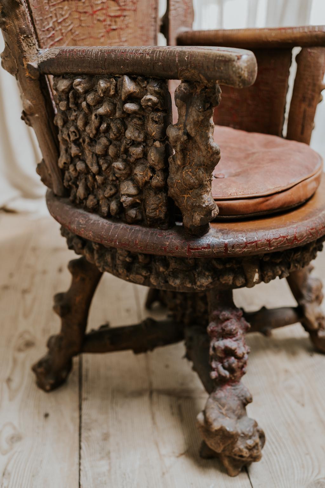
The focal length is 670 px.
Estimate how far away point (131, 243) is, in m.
1.21
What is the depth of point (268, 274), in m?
1.27
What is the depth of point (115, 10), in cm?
152.1
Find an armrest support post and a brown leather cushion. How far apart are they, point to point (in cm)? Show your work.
Armrest support post: at (193, 155), depth ≈ 111.6 cm
Brown leather cushion: at (262, 173), depth ≈ 129.1 cm
Gap across the image ≈ 14.2 cm
Depth gap = 129.1 - 111.6 = 17.5 cm
Straight-line distance = √(gap across the image² + depth gap²) = √(14.2² + 17.5²) = 22.5 cm
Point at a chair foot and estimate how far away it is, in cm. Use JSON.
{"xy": [225, 386], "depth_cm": 132.6}
